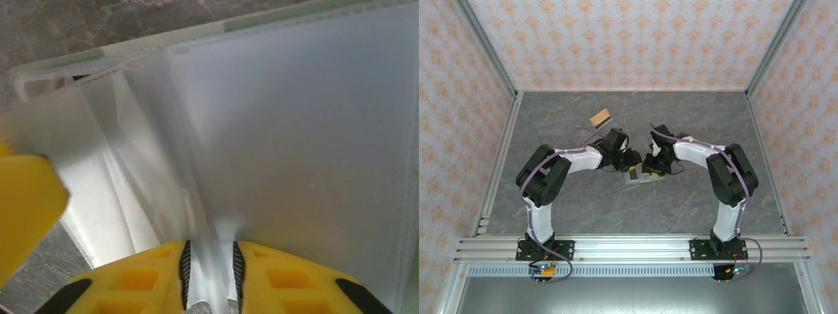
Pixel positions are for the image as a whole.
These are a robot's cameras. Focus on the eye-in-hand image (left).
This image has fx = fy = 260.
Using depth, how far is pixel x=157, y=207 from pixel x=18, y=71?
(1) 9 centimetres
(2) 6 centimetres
(1)
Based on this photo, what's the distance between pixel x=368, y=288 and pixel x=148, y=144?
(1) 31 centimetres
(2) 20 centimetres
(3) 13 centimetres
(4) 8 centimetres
(4)
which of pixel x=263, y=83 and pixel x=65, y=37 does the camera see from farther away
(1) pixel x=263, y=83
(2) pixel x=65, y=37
(2)
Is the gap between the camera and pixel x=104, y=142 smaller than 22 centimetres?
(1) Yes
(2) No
(1)
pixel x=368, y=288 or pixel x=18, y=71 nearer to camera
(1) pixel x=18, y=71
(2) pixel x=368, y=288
(2)
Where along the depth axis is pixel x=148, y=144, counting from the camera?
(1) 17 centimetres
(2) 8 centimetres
(2)
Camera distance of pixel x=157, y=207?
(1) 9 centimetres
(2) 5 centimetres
(1)
